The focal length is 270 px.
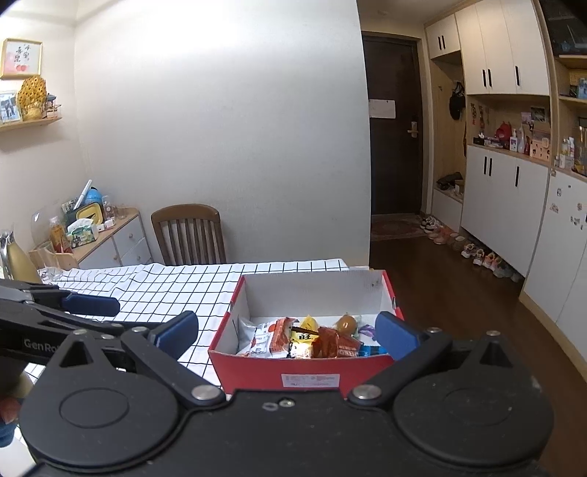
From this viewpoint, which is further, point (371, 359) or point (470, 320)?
point (470, 320)

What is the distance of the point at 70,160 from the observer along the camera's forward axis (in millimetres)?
1105

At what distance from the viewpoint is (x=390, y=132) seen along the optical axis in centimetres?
262.5

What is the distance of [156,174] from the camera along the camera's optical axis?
129.5 centimetres

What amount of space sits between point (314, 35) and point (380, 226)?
210.4cm

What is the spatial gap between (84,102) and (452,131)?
10.753 feet

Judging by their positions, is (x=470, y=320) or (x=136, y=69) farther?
(x=470, y=320)

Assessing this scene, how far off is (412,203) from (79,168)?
3196 mm

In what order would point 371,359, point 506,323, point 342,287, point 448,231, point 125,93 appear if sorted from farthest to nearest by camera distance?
point 448,231, point 506,323, point 125,93, point 342,287, point 371,359

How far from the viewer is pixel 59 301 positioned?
0.161 m

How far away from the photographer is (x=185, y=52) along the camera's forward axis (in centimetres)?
102.0

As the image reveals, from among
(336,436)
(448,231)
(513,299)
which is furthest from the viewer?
(448,231)

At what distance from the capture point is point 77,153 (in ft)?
3.795

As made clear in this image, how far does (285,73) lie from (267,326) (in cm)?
116.7

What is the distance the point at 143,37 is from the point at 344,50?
1040mm

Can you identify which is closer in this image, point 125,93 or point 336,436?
point 336,436

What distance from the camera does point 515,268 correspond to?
148.5 cm

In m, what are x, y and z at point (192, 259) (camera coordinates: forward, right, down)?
(1.468, -0.533, 0.047)

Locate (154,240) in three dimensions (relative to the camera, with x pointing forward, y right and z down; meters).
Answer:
(1.452, -0.772, -0.059)

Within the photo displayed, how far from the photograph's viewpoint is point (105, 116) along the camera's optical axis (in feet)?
3.691

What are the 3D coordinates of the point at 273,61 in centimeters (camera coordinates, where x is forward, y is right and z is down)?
(107.0, -7.1, -89.2)

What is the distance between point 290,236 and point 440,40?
2.468 metres

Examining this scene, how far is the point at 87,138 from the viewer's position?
116.9 centimetres
